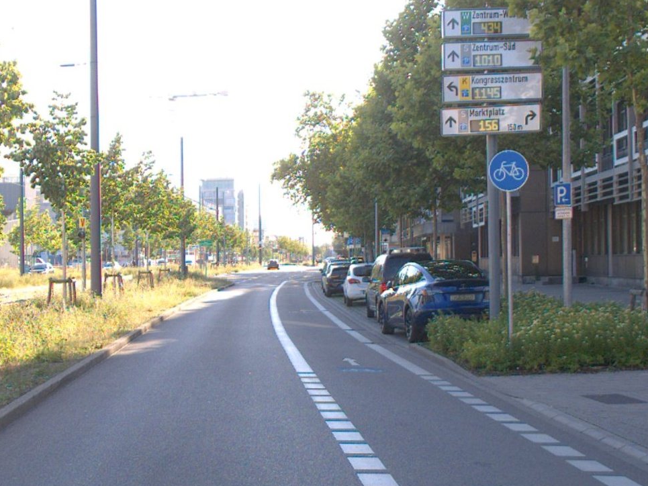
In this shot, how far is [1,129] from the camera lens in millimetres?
16422

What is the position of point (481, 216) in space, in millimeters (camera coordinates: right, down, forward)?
(8922, -1448, 62461)

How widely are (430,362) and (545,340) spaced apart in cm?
217

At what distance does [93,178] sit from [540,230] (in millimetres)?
28604

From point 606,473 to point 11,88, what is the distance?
40.0ft

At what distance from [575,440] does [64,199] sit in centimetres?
1896

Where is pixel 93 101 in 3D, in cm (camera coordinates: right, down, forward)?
(-697, -408, 3232)

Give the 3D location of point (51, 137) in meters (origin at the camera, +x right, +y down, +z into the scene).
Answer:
(-6.80, -2.51, 26.68)

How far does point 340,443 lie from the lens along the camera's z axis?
909 cm

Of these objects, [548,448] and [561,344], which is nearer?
[548,448]

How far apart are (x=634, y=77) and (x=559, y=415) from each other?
319 inches

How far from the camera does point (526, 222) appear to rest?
5472 cm

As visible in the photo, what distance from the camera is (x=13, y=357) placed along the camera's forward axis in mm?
15611

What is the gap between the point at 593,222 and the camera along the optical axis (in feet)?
168

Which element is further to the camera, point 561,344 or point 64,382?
point 561,344

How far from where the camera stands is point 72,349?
672 inches

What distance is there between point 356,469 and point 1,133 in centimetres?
1043

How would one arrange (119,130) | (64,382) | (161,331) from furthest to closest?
(119,130) → (161,331) → (64,382)

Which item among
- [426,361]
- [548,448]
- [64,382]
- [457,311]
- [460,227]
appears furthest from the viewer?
[460,227]

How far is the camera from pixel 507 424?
34.6ft

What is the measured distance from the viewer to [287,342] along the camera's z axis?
21759 millimetres

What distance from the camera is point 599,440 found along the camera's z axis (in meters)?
9.69

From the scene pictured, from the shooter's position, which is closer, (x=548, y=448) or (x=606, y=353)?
(x=548, y=448)
